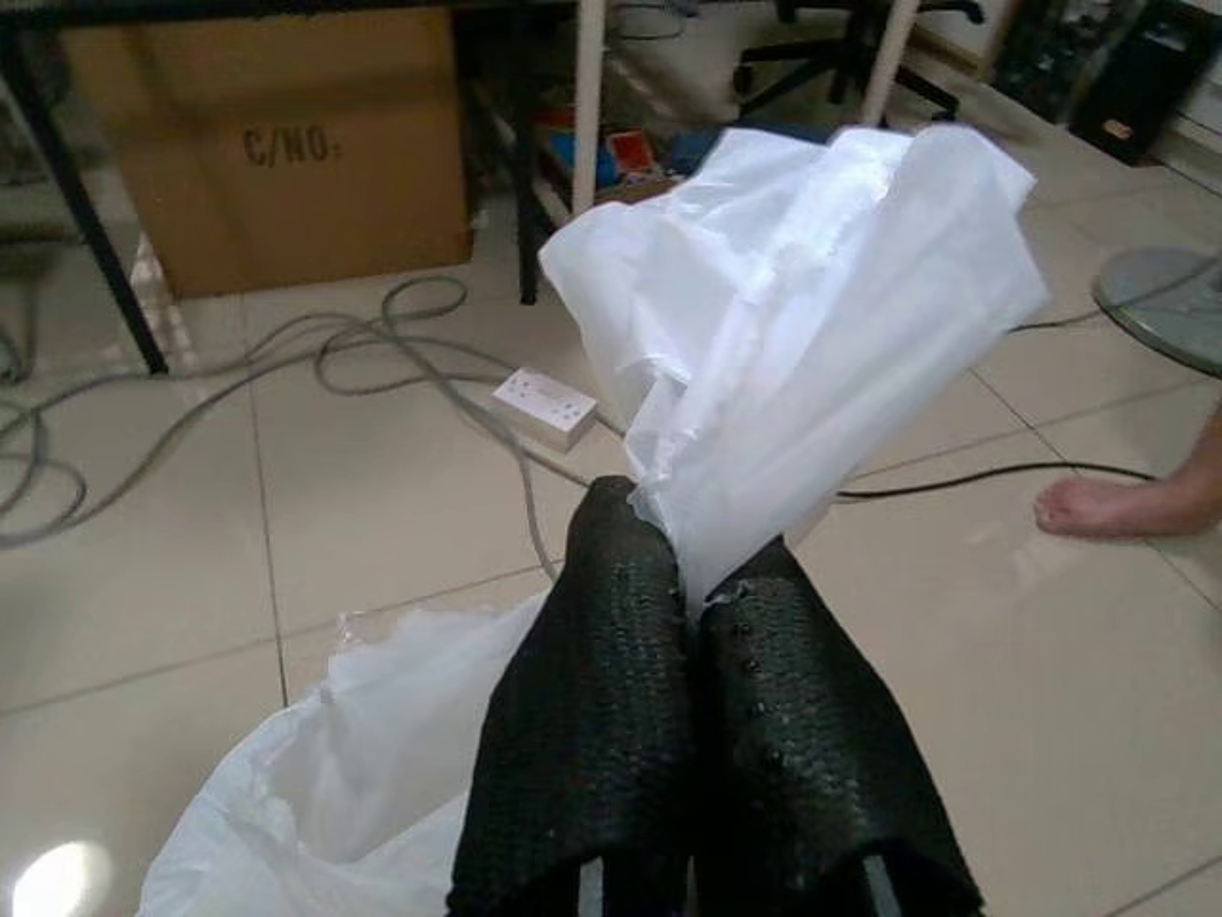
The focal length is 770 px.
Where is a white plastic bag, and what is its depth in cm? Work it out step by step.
Pixel: (774, 310)
Opposite edges: (629, 417), (1032, 180)
Size in the image = √((1032 − 629)² + (417 − 180)²) = 468 px
Real size ≈ 4.9 cm
Depth = focal length × real size / size in the image = 770 × 4.9 / 468 = 8.1 cm
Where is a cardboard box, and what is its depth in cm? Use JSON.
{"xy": [291, 148], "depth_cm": 113.5}
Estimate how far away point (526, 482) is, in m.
1.057
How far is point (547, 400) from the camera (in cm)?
110.8
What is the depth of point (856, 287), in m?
0.078
